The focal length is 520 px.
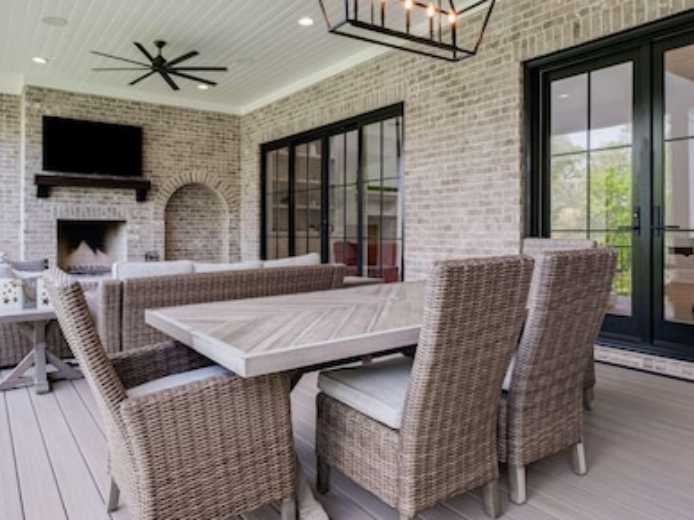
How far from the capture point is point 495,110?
14.9 ft

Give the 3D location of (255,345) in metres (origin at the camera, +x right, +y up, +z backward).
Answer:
(-0.27, -0.25, -1.53)

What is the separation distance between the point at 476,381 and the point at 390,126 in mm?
4645

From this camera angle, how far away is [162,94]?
778 cm

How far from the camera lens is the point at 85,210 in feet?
24.4

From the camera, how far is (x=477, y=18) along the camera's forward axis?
15.5ft

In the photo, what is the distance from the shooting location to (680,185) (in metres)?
3.68

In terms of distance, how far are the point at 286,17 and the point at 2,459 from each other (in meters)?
4.41

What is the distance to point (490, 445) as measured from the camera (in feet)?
6.13

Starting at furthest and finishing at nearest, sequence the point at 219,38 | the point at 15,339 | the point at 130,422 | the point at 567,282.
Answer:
the point at 219,38 > the point at 15,339 > the point at 567,282 > the point at 130,422

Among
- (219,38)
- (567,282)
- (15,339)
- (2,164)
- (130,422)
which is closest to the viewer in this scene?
(130,422)

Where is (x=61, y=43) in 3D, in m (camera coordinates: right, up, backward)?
(-3.26, 2.47, -5.66)

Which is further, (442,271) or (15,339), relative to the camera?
(15,339)

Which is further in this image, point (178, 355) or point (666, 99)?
point (666, 99)

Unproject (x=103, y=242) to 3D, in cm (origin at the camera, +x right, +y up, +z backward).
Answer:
(-385, 28, -798)

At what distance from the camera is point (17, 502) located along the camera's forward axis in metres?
1.94

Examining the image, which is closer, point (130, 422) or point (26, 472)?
point (130, 422)

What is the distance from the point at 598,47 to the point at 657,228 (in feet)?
4.64

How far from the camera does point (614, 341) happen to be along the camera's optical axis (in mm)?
4056

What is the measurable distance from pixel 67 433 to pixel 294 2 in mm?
4011

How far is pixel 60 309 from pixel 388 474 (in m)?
1.13

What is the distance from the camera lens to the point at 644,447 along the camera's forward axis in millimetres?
2568

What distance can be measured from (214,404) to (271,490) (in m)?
0.38
